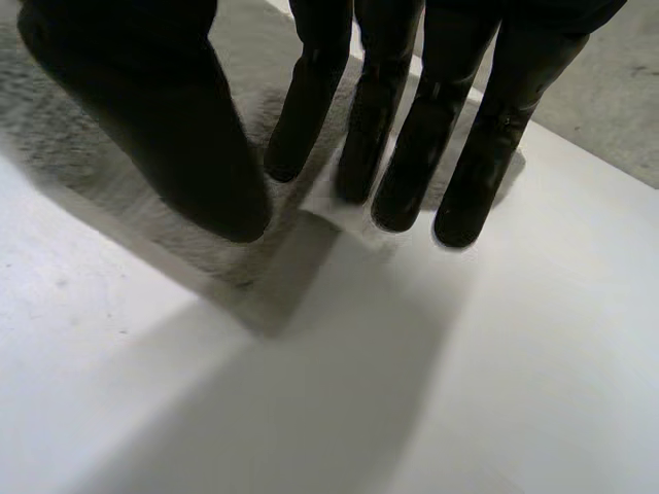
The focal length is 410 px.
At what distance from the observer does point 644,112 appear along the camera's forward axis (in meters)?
0.50

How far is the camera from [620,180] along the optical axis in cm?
49.5

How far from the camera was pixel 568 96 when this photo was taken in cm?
53.6

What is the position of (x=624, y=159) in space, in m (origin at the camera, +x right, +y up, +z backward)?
(0.395, 0.112, -0.531)

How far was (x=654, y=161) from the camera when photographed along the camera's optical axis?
51.5 cm

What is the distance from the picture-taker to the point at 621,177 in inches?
19.79

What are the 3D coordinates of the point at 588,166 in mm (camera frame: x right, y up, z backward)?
(323, 95, -494)

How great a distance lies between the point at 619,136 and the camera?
20.63 inches

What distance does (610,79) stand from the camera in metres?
0.51

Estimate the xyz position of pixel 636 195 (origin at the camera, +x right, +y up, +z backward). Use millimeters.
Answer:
(365, 57, -472)

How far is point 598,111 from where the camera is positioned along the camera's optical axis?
526 mm

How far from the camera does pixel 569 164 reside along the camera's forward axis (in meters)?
0.47
